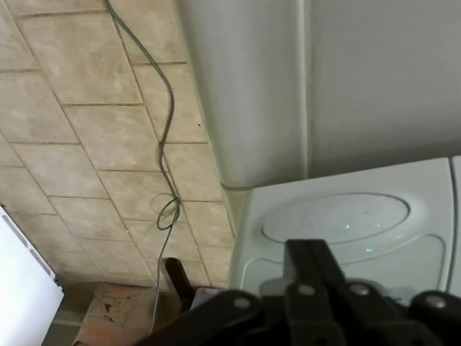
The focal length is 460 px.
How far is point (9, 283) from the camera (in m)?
2.257
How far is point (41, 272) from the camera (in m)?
2.513
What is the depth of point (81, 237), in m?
2.291
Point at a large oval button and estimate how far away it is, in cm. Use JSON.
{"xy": [336, 218], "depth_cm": 20.0}
